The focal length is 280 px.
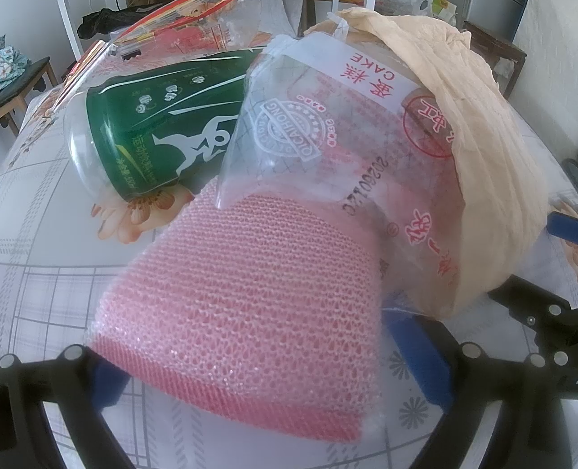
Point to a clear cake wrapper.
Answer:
(334, 121)

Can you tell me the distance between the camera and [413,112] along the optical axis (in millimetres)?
80

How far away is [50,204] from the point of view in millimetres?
130

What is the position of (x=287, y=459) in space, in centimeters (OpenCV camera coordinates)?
(0.1, 8.0, 7.4)

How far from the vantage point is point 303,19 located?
1.198m

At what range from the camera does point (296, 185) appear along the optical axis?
8.0 cm

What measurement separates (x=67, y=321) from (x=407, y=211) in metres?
0.149

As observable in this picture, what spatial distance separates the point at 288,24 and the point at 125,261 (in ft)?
4.961

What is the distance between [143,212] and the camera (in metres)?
0.129

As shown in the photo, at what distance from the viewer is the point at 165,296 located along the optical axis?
2.29 inches

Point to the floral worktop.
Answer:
[24, 292]

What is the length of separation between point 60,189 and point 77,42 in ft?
3.839

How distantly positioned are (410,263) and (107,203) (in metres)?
0.150

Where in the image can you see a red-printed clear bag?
(199, 18)

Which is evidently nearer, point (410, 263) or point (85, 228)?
point (410, 263)

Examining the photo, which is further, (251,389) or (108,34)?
(108,34)

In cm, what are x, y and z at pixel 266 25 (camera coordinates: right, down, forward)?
(-9.9, -105.2, 110.6)

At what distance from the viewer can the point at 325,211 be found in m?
0.080

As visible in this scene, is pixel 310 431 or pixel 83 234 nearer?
pixel 310 431

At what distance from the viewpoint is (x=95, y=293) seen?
0.103 metres

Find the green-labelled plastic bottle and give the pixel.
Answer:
(163, 130)

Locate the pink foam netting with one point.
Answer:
[253,292]
